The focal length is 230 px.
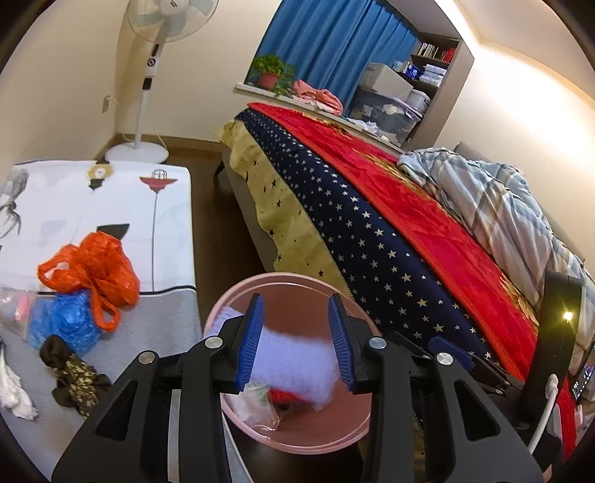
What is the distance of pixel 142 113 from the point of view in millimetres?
867

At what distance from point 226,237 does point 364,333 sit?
87.2 cm

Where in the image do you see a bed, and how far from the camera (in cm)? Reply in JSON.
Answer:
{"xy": [409, 230], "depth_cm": 31.8}

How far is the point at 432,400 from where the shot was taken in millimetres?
51

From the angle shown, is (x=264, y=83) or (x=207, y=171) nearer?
(x=207, y=171)

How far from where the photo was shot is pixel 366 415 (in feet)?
0.727

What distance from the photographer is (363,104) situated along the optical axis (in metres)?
2.050

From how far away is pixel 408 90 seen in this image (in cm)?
190.4

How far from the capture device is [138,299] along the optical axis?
8.02 inches

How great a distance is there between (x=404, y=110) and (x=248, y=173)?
6.364 feet

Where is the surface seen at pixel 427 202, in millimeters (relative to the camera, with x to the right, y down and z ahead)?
(342, -105, 526)

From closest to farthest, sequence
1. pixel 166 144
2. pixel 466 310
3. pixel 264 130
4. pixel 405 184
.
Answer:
pixel 466 310, pixel 405 184, pixel 264 130, pixel 166 144

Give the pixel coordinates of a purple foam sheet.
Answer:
(294, 366)

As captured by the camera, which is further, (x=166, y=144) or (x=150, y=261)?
(x=166, y=144)

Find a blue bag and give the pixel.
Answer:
(65, 323)

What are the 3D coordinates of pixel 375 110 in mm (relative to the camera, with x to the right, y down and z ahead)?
(782, -1331, 1933)

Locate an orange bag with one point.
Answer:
(93, 268)

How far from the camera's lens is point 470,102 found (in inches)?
67.58

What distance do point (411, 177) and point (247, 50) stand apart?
1211mm

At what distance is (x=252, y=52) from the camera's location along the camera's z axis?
40.71 inches

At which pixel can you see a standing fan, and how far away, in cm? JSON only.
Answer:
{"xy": [149, 74], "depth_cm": 72.6}

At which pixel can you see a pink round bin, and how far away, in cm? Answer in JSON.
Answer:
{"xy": [257, 282], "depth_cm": 30.7}

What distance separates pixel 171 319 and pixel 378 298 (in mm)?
273
